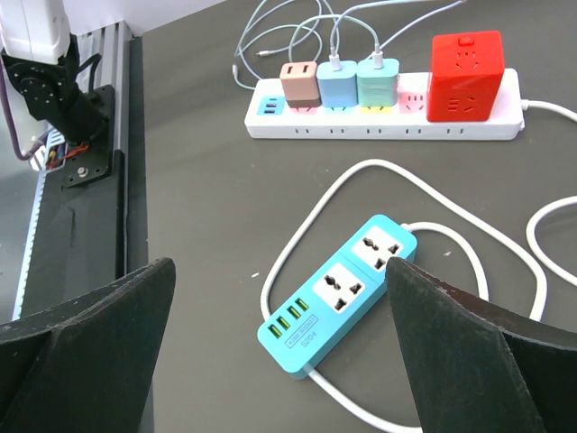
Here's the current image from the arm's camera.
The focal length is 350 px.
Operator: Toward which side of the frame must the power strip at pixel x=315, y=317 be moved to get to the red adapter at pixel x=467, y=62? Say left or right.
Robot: Right
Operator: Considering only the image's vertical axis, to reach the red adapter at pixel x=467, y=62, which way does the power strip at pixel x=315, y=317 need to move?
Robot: Up
